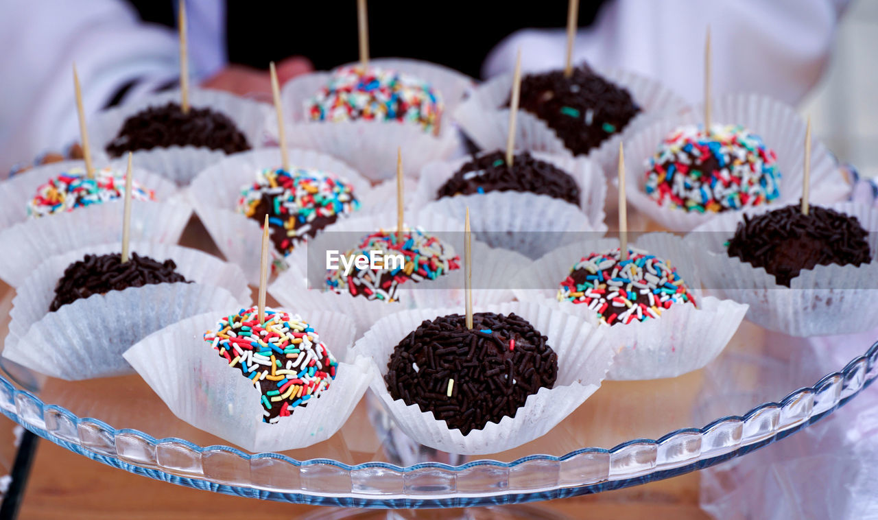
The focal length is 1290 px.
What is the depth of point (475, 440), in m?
0.308
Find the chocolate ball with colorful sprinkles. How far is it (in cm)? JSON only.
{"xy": [470, 369], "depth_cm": 31.5}
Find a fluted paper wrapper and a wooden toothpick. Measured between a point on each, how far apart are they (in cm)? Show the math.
Fluted paper wrapper: pixel (535, 409), depth ≈ 30.7 cm
Wooden toothpick: pixel (468, 269), depth ≈ 32.2 cm
Gap in the image plane ≈ 3.7 cm
Depth gap = 32.2 − 30.7 = 1.5 cm
Total distance = √(gap in the image plane² + depth gap²) = √(3.7² + 1.5²) = 4.0 cm
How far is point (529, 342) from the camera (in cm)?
32.4
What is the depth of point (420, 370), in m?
0.318
